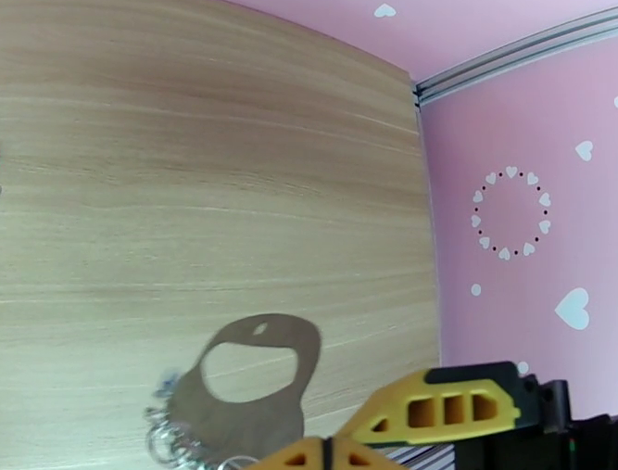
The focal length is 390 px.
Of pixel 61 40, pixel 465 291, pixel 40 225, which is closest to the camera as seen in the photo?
pixel 40 225

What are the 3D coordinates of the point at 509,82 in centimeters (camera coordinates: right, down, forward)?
(38.7, -30.7, 64.3)

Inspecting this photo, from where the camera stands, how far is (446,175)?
76.3cm

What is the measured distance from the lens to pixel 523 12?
50.9cm

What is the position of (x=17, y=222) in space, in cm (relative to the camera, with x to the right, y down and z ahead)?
(-29.8, -1.9, 30.5)

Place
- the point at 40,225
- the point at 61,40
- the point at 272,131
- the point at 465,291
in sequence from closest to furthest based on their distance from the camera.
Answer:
1. the point at 40,225
2. the point at 61,40
3. the point at 272,131
4. the point at 465,291

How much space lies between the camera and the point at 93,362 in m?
0.333

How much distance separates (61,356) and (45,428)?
8.3 centimetres

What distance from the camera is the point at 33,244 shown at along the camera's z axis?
0.315 metres

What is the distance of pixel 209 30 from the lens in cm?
47.3

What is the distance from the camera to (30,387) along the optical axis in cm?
28.4

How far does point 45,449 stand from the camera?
0.275 m

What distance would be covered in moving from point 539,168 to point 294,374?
0.540 meters

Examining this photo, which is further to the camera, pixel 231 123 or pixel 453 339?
pixel 453 339

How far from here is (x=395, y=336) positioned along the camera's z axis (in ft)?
1.936

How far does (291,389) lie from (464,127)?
59.9 cm

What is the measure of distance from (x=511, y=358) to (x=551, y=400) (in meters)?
0.574

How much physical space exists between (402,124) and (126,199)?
19.91 inches

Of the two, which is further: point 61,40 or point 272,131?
point 272,131

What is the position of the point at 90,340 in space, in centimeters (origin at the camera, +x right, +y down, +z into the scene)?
(-22.4, 10.2, 33.6)

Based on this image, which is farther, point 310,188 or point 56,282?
point 310,188

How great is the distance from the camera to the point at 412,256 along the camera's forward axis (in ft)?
2.111

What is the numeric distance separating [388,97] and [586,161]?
380 millimetres
